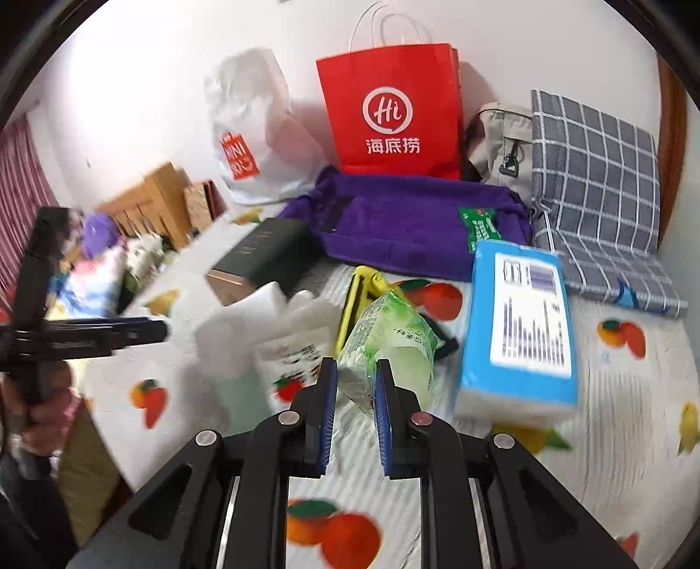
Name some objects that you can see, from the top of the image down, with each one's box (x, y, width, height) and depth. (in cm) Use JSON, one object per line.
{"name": "red paper bag", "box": [317, 43, 145, 136], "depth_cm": 35.8}
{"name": "white plastic bag", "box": [205, 48, 122, 157], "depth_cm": 41.9}
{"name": "beige backpack", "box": [464, 102, 68, 105], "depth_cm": 34.0}
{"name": "purple fabric bin", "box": [280, 167, 252, 114], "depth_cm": 37.3}
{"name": "green snack packet", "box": [459, 208, 43, 45], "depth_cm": 34.6}
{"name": "dark green box", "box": [206, 218, 116, 88], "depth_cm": 28.6}
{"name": "blue and white box", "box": [455, 240, 123, 187], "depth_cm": 14.7}
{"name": "white plastic bag", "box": [252, 327, 83, 86], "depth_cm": 20.1}

